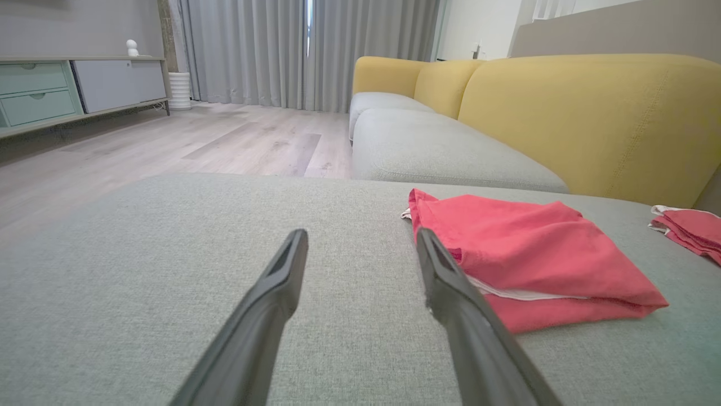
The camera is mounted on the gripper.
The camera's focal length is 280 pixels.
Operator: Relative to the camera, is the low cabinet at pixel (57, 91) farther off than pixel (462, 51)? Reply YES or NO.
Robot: NO.
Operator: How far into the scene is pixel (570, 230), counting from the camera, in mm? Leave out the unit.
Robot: 264
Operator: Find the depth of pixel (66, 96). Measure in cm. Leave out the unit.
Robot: 150.2
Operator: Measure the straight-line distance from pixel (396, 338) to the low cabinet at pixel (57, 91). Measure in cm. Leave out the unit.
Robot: 227.7
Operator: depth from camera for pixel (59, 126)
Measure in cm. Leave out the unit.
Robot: 181.0
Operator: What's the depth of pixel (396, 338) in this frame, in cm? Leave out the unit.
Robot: 20.0
